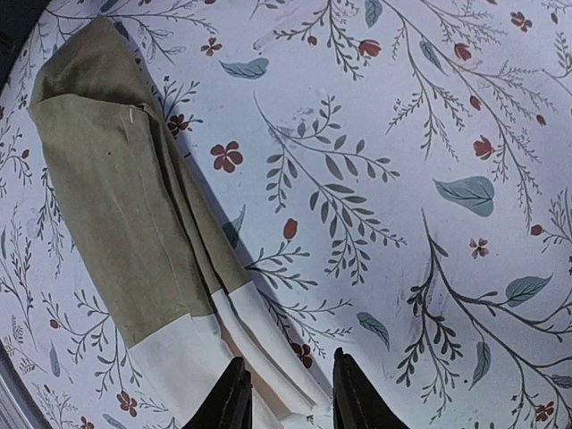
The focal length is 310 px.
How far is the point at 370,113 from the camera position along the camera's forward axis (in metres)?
0.138

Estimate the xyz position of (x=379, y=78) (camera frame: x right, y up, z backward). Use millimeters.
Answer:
(46, 67, -138)

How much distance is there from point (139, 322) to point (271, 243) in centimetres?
8.1

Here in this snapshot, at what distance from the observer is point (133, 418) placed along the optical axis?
0.151 metres

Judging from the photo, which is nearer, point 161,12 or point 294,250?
point 294,250

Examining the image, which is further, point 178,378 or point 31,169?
point 31,169

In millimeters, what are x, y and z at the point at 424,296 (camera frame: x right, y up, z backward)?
(64, -39, -130)

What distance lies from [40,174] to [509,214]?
0.975 ft

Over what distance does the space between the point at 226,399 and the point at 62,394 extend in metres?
0.209

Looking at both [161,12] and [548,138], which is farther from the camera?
[161,12]

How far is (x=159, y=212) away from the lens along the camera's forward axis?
13.8 centimetres

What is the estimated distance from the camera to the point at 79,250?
0.478 feet

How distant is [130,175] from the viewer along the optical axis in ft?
0.456

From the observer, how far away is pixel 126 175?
0.458 feet

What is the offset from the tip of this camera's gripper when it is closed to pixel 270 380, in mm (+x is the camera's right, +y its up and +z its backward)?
(-10, -31, -43)

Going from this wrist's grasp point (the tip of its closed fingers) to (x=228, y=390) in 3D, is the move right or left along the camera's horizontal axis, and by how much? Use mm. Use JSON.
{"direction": "left", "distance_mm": 17}

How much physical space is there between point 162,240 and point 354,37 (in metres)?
0.143

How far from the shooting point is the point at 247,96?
148 mm

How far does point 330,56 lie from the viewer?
0.143m

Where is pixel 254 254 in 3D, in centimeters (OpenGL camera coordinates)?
(-1.6, -2.0, -14.4)

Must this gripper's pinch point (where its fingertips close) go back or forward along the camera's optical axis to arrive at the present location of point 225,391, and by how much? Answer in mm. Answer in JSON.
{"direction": "back", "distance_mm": 23}

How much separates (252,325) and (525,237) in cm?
14.4

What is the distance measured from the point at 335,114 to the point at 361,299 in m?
0.088

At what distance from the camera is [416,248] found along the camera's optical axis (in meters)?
0.132

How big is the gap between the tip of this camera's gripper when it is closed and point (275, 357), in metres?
0.046
